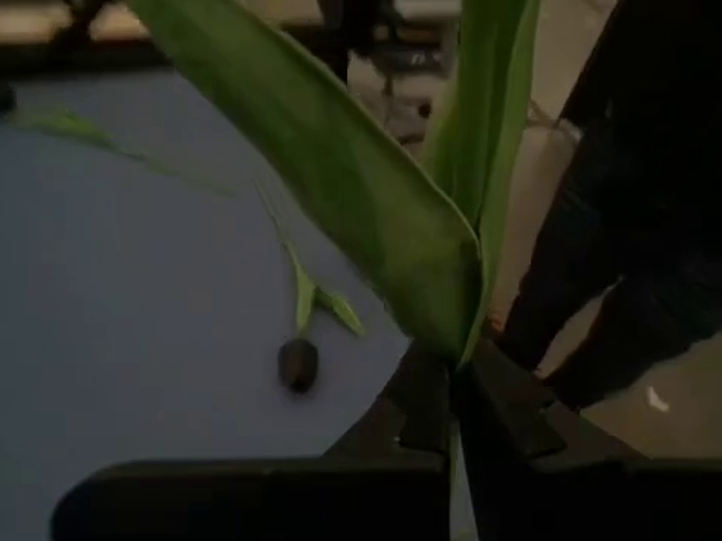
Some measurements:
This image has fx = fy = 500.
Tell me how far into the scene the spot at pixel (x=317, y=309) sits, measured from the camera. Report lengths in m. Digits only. 0.512
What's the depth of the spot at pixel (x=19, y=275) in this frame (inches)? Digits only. 19.4
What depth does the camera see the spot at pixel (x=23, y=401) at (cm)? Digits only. 41.7
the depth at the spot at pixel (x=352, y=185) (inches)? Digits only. 3.6
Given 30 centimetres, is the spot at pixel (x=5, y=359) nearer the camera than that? No
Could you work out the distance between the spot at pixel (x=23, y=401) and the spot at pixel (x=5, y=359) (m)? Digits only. 0.045
